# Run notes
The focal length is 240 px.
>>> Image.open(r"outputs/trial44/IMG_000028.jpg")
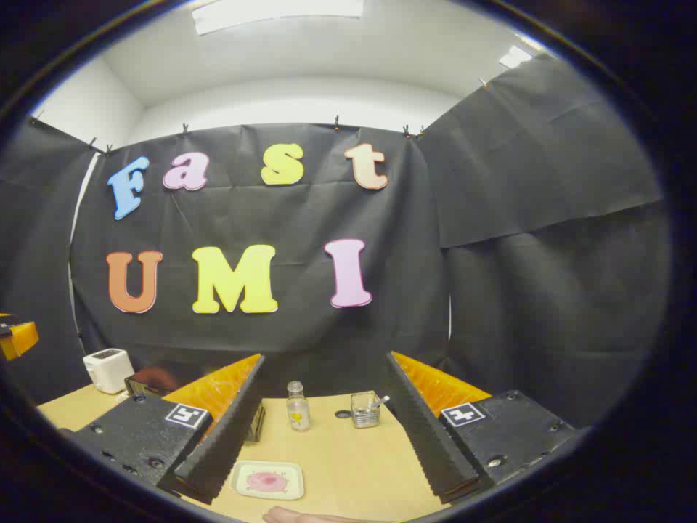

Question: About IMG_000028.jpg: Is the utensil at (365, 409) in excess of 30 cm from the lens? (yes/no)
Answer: Yes.

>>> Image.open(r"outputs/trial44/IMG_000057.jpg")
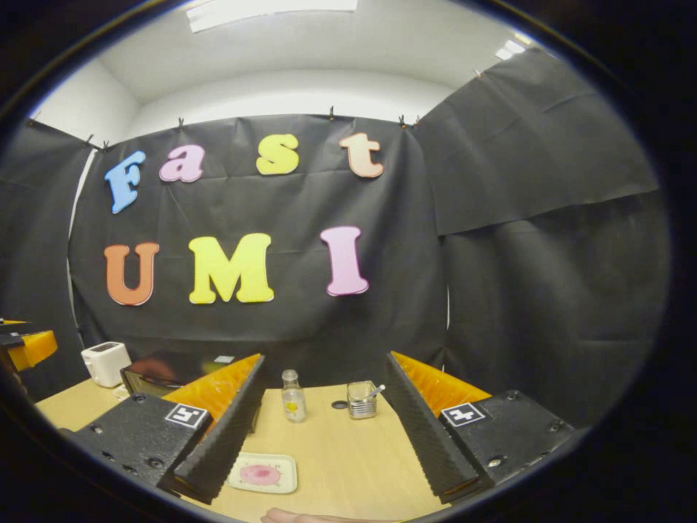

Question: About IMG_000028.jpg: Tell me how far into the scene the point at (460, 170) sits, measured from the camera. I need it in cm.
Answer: Maybe 90.3 cm.

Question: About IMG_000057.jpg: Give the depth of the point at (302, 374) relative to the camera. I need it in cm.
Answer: Maybe 84.7 cm.

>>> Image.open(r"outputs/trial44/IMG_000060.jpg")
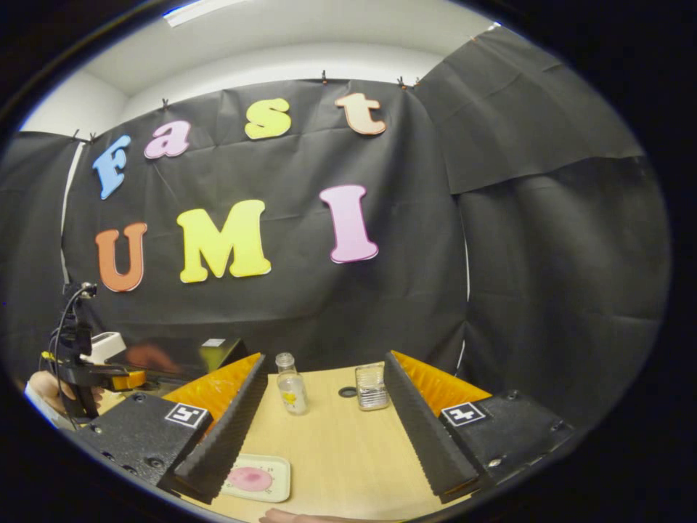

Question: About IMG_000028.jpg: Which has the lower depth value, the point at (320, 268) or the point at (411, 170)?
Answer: the point at (320, 268)

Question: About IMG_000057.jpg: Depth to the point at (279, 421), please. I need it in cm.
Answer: Roughly 49.5 cm from the viewpoint.

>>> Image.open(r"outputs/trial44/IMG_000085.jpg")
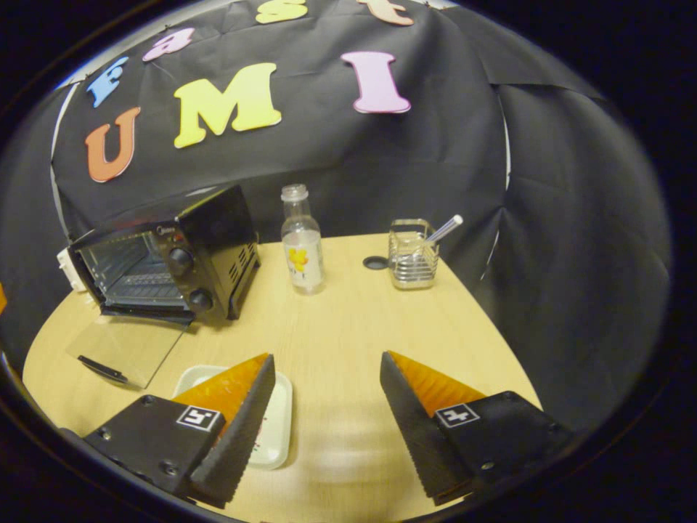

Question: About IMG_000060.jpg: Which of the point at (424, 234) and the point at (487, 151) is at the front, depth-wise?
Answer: The point at (487, 151) is closer.

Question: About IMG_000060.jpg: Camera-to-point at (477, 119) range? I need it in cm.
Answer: That's 61.3 cm.

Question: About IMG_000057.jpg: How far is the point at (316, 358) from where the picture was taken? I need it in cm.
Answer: 87.4 cm.

